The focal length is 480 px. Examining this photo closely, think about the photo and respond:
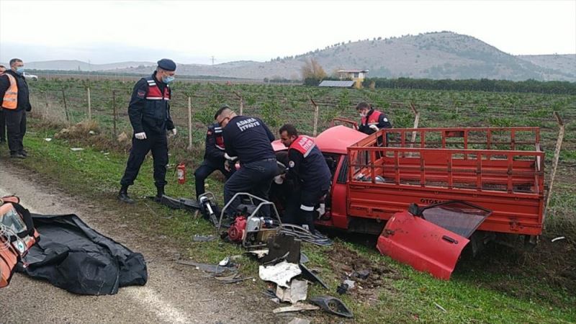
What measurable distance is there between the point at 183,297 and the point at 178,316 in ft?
1.11

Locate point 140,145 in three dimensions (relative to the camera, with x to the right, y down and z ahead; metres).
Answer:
(-2.12, -0.23, 6.91)

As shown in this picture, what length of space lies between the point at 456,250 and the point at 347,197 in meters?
1.70

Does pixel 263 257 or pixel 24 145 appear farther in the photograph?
pixel 24 145

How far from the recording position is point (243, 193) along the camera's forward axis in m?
5.84

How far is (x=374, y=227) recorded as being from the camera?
259 inches

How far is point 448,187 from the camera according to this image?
5.94m

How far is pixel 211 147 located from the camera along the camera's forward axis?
6.95 metres

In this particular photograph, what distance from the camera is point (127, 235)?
18.7ft

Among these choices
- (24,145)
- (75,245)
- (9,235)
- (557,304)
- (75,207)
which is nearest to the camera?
(9,235)

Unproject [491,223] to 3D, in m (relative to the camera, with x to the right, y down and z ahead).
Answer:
(2.41, 0.73, 5.70)

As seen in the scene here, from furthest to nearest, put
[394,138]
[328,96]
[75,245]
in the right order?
[328,96]
[394,138]
[75,245]

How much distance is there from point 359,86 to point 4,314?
66.8m

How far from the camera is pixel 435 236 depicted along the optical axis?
17.9ft

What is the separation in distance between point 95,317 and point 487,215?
430 centimetres

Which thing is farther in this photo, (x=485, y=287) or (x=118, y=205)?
(x=118, y=205)

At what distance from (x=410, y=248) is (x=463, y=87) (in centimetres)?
5304

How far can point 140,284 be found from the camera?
4316mm

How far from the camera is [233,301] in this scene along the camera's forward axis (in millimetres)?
4113

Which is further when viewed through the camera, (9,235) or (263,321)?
(263,321)

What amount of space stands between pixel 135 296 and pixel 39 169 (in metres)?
5.84

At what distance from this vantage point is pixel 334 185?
666cm

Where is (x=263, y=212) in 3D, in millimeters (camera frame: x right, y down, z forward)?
(-307, 618, 5953)
